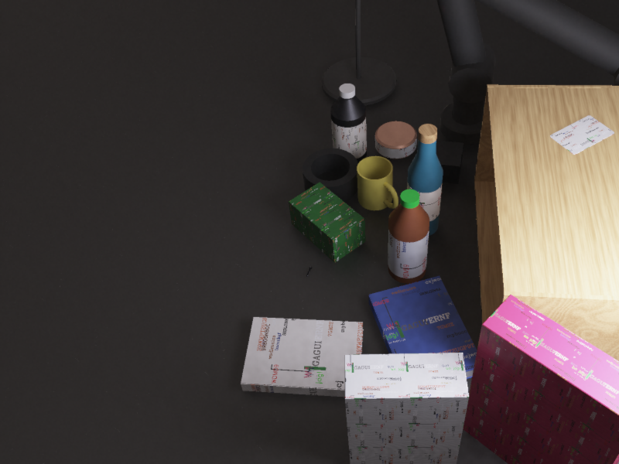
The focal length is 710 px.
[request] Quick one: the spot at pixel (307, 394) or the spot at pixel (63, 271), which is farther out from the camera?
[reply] Of the spot at pixel (63, 271) and the spot at pixel (307, 394), the more distant from the viewpoint is the spot at pixel (63, 271).
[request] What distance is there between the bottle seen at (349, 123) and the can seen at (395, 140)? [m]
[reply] From the bottle seen at (349, 123) to the can seen at (395, 140) it is 0.12 m.
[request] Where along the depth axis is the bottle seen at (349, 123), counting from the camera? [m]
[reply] The estimated depth of the bottle seen at (349, 123) from the camera is 1.36 m.
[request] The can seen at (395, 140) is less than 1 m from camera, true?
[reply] no
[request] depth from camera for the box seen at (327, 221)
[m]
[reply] Relative to the camera, the box seen at (327, 221) sits at a depth of 1.26 m.
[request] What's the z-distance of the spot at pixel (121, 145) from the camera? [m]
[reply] From where the picture was taken, the spot at pixel (121, 145) is about 1.54 m away.
